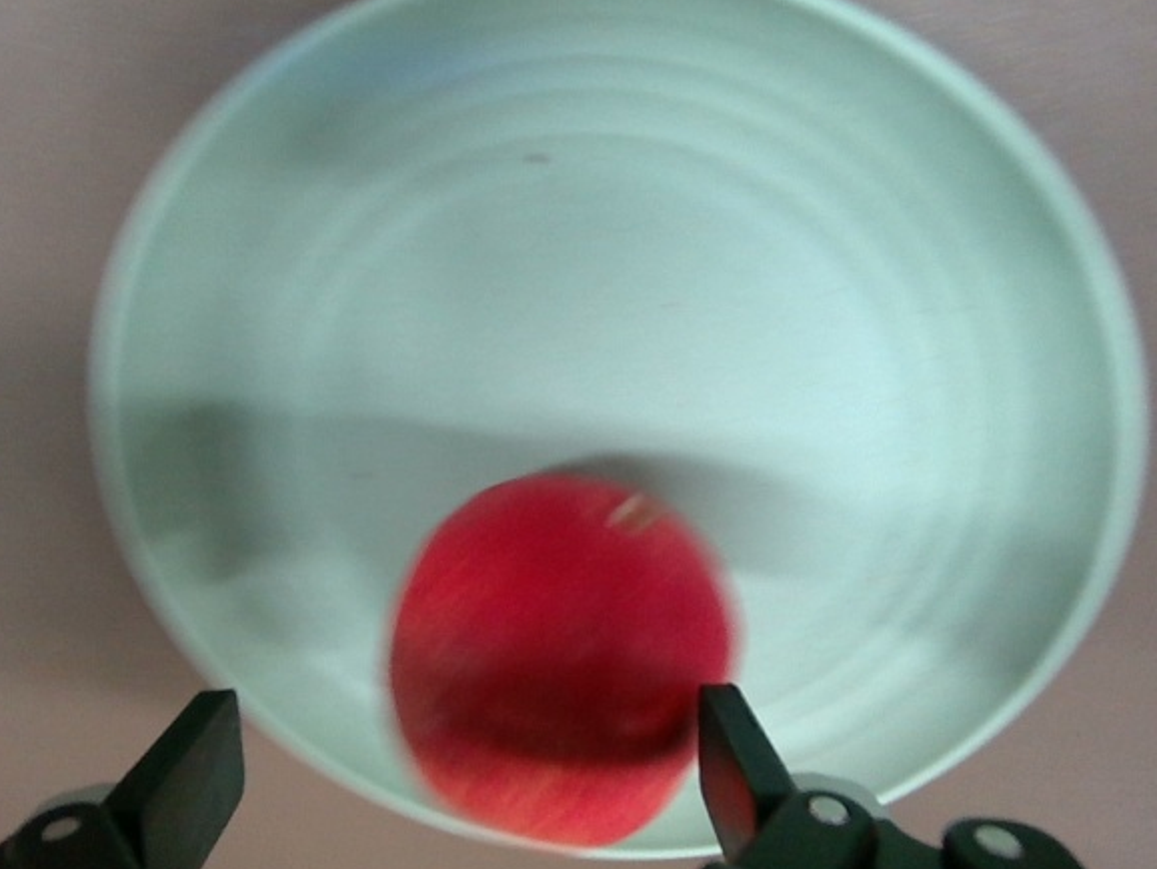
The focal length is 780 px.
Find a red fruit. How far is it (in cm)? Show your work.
Position in the image: (563, 617)
Endpoints: (486, 823), (626, 489)
Apparent size = sqrt((626 - 486)^2 + (823 - 489)^2) = 362 px
Actual size: about 7.5 cm
Distance = focal length * actual size / apparent size = 780 * 7.5 / 362 = 16.2 cm
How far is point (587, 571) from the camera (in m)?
0.152
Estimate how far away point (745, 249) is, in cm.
15.8
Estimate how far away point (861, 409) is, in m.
0.168
